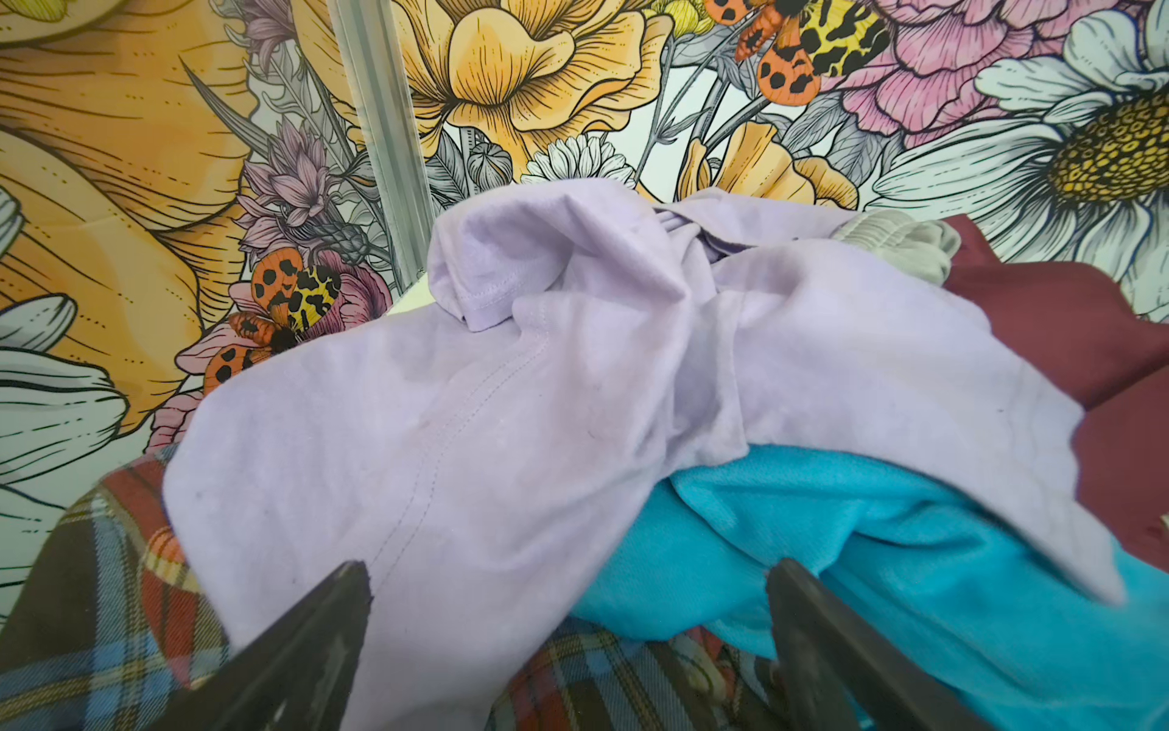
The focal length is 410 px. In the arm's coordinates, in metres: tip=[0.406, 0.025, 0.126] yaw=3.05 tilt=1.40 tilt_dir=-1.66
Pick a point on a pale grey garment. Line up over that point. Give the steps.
Pale grey garment: at (456, 443)
Going straight down, the gripper lands at: (569, 678)
Offset right in the image ≈ -0.039 m
Offset up in the image ≈ 0.052 m
Image right, in the arm's axes = (cos(yaw), sin(yaw)) = (cos(3.05), sin(3.05)) = (-0.996, 0.091)
Image up, in the arm's axes = (-sin(yaw), cos(yaw)) = (-0.091, -0.996)
Move = offset right × image right + offset up × image up = -0.039 × (-0.996, 0.091) + 0.052 × (-0.091, -0.996) = (0.034, -0.055) m
Target = tip + move = (0.406, 0.025) + (0.034, -0.055) = (0.440, -0.030) m
Length of the move = √(0.034² + (-0.055)²) = 0.065 m
Lined up before the move (within 0.02 m)? 0.065 ≥ 0.02, so no
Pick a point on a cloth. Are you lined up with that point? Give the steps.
Cloth: at (111, 638)
Going straight down, the gripper lands at: (569, 678)
Offset right in the image ≈ -0.156 m
Offset up in the image ≈ 0.014 m
Image right, in the arm's axes = (cos(yaw), sin(yaw)) = (cos(3.05), sin(3.05)) = (-0.996, 0.091)
Image up, in the arm's axes = (-sin(yaw), cos(yaw)) = (-0.091, -0.996)
Move = offset right × image right + offset up × image up = -0.156 × (-0.996, 0.091) + 0.014 × (-0.091, -0.996) = (0.154, -0.028) m
Target = tip + move = (0.406, 0.025) + (0.154, -0.028) = (0.560, -0.003) m
Length of the move = √(0.154² + (-0.028)²) = 0.157 m
Lined up (within 0.02 m)? 0.157 ≥ 0.02, so no
